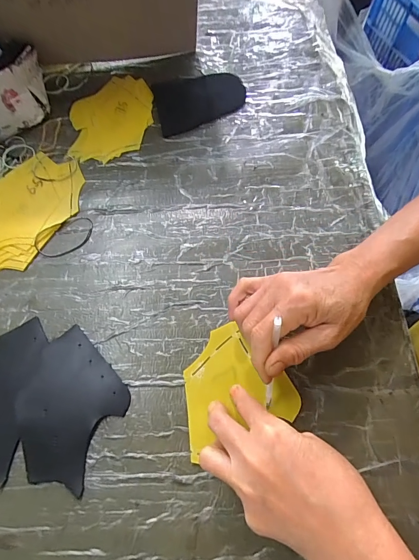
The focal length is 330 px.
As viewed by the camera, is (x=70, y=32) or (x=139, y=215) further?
(x=70, y=32)

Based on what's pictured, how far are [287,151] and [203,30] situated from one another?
0.866ft

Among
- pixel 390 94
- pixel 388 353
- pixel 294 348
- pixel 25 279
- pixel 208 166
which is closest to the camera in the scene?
pixel 294 348

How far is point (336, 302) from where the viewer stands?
0.253 meters

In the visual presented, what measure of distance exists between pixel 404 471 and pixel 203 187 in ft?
1.133

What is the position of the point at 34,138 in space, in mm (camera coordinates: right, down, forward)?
(-239, -193, 449)

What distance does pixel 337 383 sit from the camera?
308mm

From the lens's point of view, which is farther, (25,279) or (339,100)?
(339,100)

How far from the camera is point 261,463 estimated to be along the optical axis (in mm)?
220

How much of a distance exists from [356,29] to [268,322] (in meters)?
0.784

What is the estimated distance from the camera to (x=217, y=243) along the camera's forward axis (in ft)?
1.229

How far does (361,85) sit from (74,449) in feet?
2.943

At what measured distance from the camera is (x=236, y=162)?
413mm

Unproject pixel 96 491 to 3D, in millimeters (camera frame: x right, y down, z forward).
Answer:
(-100, 187, 291)

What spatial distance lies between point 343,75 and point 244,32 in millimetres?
171

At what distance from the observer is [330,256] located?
1.173 feet

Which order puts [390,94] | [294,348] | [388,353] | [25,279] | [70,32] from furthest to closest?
[390,94] > [70,32] > [25,279] > [388,353] > [294,348]

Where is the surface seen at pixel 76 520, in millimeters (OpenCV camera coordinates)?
(-115, 207, 283)

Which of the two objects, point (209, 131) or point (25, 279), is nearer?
point (25, 279)

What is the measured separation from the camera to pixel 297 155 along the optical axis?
409mm

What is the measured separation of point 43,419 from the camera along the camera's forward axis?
31.2 cm

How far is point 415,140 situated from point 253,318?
2.268ft

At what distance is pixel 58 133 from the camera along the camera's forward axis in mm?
454
